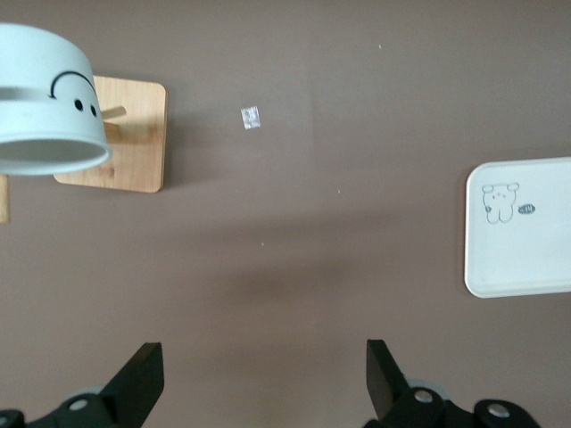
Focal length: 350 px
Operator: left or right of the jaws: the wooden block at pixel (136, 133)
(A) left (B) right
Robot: (A)
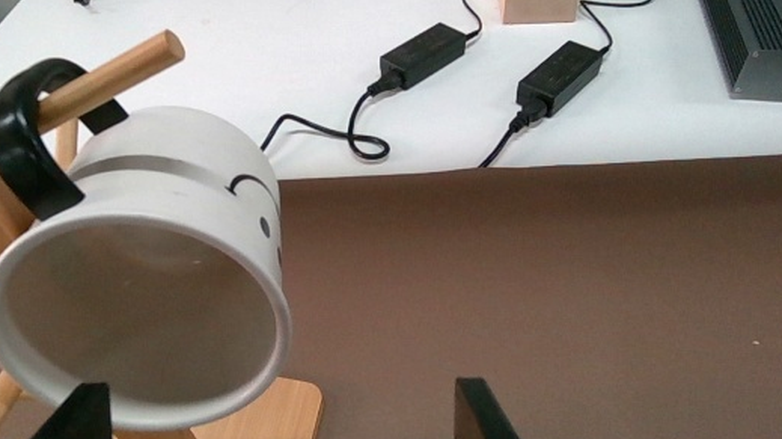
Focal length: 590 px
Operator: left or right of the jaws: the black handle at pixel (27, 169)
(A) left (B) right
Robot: (A)
